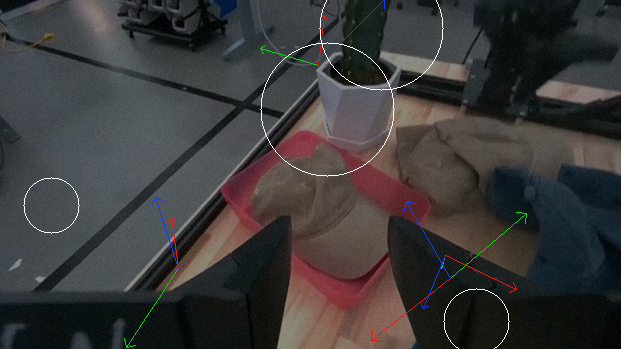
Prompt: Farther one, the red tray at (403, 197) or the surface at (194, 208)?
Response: the surface at (194, 208)

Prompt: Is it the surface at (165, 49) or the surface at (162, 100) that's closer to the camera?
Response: the surface at (162, 100)

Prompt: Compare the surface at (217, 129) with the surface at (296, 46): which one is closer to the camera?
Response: the surface at (217, 129)

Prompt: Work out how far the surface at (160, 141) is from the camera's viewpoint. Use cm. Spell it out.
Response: two hundred sixteen centimetres

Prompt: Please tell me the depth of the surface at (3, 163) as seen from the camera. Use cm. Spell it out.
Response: two hundred ten centimetres

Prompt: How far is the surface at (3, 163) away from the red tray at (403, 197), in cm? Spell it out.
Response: two hundred seventy-six centimetres

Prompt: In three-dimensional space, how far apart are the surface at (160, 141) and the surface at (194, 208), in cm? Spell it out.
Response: seventy-one centimetres

